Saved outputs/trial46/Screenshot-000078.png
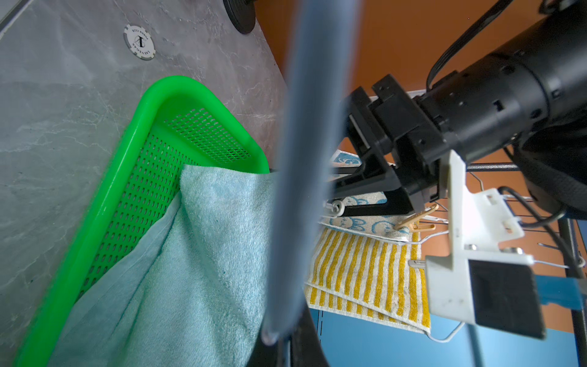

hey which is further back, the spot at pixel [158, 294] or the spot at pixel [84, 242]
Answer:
The spot at pixel [158, 294].
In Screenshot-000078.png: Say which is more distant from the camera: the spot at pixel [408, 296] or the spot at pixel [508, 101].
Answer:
The spot at pixel [408, 296].
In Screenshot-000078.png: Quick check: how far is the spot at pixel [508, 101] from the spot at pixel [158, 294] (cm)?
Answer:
34.2 centimeters.
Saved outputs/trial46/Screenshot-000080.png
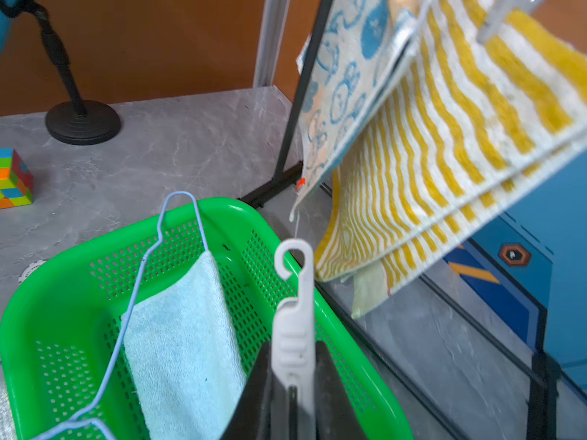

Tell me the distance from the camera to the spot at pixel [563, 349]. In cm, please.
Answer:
44.7 centimeters.
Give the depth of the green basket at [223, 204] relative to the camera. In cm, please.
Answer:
34.5 centimeters.
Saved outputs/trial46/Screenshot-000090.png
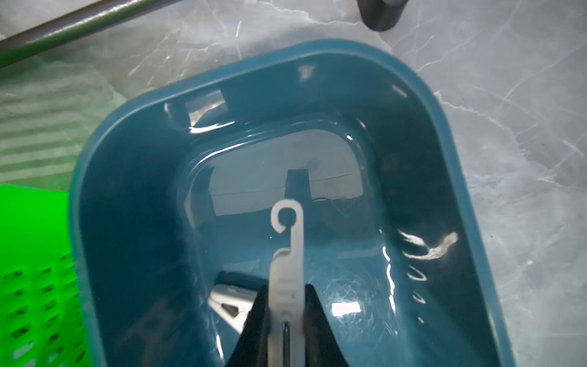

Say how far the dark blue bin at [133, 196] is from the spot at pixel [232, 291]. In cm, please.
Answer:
8.2 centimeters.
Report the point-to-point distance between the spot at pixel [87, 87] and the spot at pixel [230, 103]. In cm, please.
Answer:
13.9 centimeters.
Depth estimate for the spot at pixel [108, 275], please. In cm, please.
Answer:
9.5 centimeters.
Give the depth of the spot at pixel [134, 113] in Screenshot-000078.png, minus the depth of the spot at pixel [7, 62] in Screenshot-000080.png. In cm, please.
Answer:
-24.1 centimeters.
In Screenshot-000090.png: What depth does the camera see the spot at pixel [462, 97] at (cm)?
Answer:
14.5 centimeters.
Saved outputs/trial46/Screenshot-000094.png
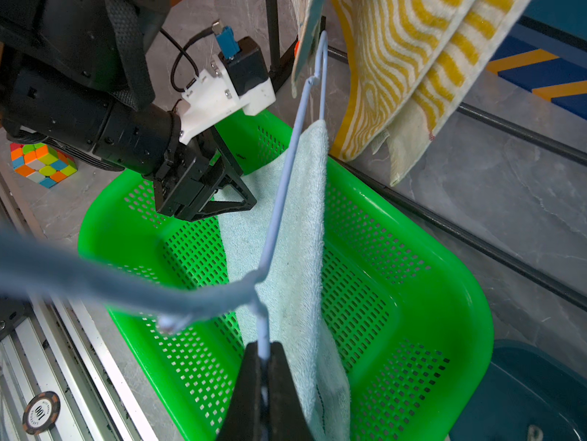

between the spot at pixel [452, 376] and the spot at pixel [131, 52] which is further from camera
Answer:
The spot at pixel [452, 376].
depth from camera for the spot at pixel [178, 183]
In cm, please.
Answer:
19.3 centimeters.
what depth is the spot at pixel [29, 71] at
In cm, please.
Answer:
12.3 centimeters.
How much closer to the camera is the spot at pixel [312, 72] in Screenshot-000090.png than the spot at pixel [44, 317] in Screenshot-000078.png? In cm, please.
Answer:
3.7 centimeters.
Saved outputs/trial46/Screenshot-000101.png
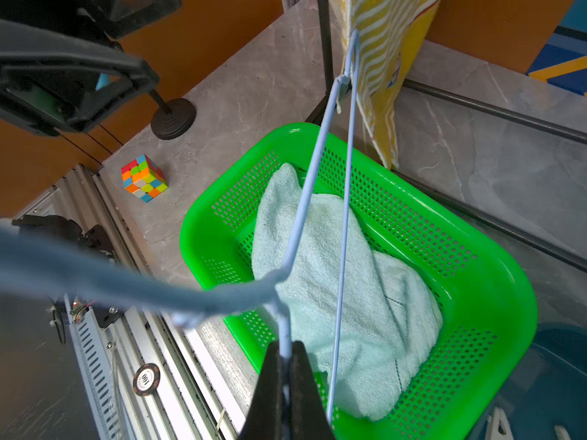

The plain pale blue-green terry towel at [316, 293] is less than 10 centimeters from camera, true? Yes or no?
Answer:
No.
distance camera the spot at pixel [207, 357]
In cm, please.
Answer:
37.5 centimeters.
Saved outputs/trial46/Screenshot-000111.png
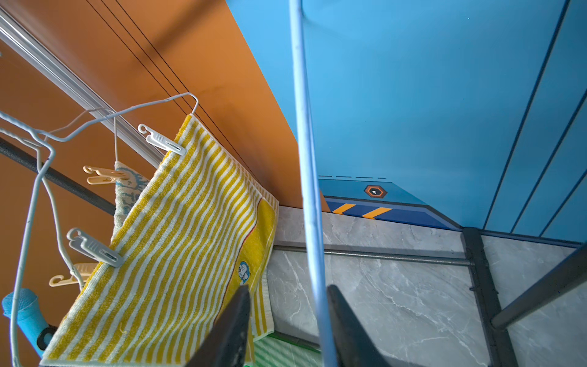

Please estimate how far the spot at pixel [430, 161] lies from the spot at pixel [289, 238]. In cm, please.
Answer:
40.2 centimeters.
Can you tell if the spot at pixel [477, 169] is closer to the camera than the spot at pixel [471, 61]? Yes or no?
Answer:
No.
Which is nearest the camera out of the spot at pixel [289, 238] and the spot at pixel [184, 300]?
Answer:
The spot at pixel [184, 300].
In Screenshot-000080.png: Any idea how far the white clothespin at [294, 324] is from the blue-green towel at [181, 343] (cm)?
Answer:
27.0 centimeters.
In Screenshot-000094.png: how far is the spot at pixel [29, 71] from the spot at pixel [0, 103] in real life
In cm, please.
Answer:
2.8 centimeters.
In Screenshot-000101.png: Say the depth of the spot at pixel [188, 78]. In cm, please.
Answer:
66.0 centimeters.
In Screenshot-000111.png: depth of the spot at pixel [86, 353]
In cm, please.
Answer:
22.9 centimeters.
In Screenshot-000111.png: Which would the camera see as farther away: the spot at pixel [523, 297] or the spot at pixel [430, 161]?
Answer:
The spot at pixel [430, 161].
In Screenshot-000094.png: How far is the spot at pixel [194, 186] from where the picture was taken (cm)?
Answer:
20.3 centimeters.
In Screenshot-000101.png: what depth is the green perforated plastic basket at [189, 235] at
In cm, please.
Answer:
34.3 centimeters.
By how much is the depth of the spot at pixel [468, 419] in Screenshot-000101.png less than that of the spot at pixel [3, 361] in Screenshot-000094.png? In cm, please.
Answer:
7.2 centimeters.
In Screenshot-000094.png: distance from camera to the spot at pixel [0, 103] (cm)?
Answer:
12.7 centimeters.
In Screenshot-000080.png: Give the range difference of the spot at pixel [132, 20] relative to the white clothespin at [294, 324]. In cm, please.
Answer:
41.3 centimeters.
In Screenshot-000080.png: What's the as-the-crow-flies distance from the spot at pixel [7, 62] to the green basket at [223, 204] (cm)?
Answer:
47.6 centimeters.
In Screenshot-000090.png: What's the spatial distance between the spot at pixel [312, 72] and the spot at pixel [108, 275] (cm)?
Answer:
12.9 centimeters.
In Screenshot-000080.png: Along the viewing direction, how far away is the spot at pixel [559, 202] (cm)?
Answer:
38.3 centimeters.
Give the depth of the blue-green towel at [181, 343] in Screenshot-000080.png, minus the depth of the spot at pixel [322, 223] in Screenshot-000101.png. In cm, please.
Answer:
-8.8 centimeters.
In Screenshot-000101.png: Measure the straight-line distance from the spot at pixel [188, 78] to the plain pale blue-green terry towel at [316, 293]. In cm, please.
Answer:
64.8 centimeters.
